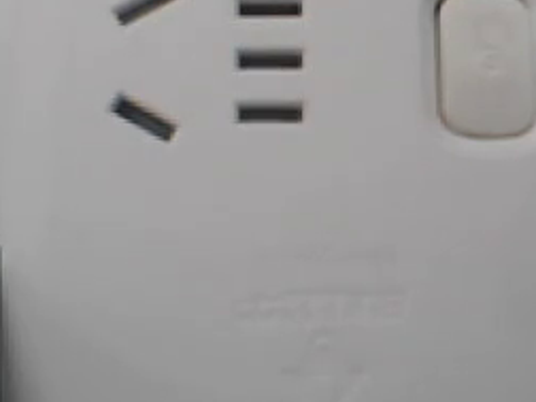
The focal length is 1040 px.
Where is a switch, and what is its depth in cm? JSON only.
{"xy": [488, 62], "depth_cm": 11.4}
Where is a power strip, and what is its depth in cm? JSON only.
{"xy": [322, 254], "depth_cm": 10.7}
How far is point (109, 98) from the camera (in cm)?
11.1
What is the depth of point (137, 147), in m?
0.11
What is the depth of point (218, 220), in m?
0.11
